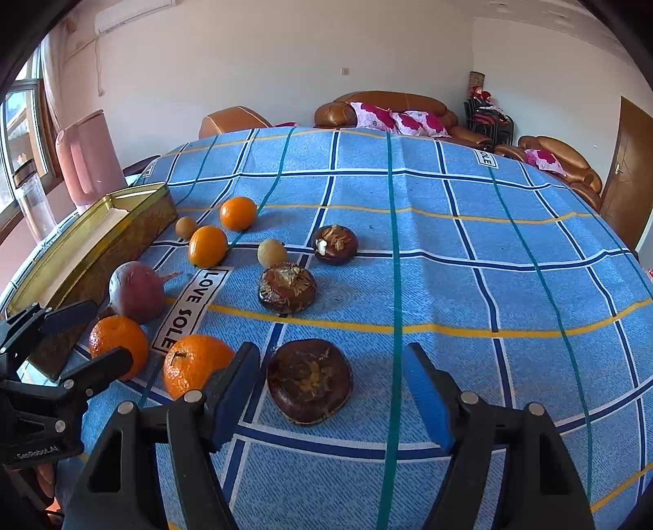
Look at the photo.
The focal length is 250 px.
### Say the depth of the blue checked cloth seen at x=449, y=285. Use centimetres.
~18.3 cm.

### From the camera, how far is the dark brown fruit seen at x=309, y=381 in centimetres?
~11.0 cm.

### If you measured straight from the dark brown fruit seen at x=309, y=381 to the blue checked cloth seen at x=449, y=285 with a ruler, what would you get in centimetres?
~13.4 cm.

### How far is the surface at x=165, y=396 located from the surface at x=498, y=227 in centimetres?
~34.7 cm.

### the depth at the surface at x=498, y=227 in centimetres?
~23.6 cm.

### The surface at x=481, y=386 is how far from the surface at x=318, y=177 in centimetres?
~30.7 cm.

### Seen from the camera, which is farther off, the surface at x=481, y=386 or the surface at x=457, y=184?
The surface at x=457, y=184.

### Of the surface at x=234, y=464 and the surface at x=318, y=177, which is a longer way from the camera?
The surface at x=318, y=177.

